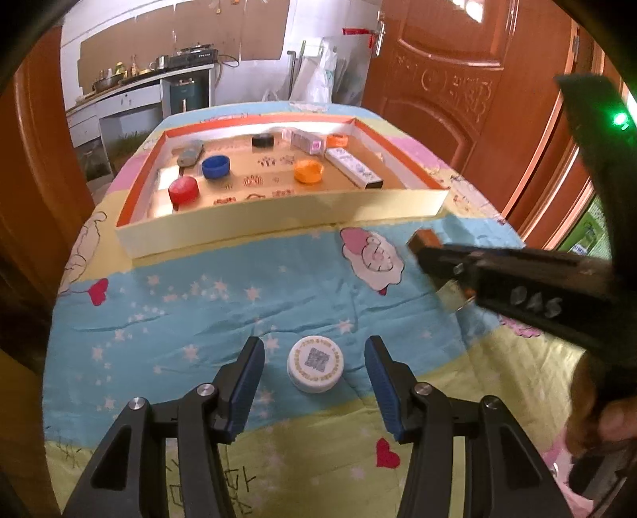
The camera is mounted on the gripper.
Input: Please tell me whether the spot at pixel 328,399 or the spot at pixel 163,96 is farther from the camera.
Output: the spot at pixel 163,96
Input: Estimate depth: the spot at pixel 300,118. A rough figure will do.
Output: about 31cm
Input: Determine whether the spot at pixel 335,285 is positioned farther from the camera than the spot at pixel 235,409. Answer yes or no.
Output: yes
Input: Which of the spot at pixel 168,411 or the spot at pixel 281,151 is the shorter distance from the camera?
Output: the spot at pixel 168,411
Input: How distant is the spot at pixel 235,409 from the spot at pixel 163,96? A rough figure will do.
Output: about 178cm
